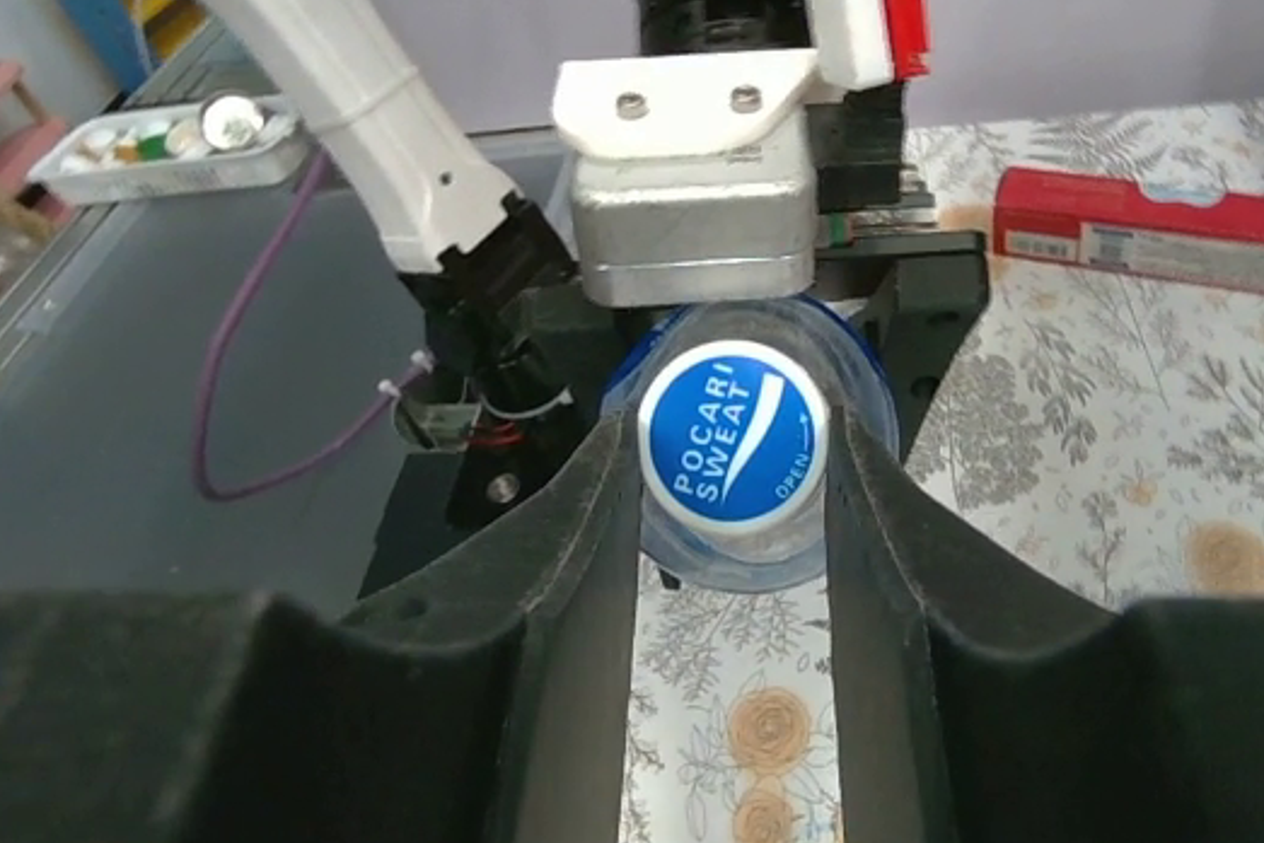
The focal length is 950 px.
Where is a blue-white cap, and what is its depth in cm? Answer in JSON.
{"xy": [733, 414], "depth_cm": 13.6}
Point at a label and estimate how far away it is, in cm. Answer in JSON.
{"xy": [1151, 252], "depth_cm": 58.0}
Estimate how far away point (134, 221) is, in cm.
86.5
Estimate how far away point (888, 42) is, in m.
0.154
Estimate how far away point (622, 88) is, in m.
0.169
